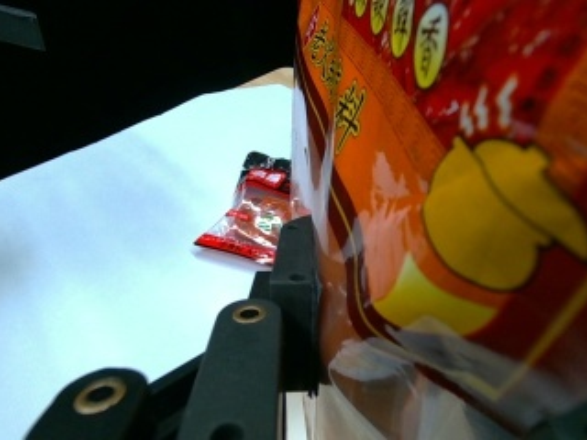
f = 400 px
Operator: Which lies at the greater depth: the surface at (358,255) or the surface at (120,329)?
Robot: The surface at (120,329).
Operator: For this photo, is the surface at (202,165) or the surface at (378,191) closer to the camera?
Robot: The surface at (378,191).
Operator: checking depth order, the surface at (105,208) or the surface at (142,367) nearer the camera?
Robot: The surface at (142,367).
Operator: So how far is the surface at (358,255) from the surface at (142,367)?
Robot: Around 0.309 m.
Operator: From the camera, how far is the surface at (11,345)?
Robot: Around 0.360 m.
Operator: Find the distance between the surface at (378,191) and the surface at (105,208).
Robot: Around 0.471 m.
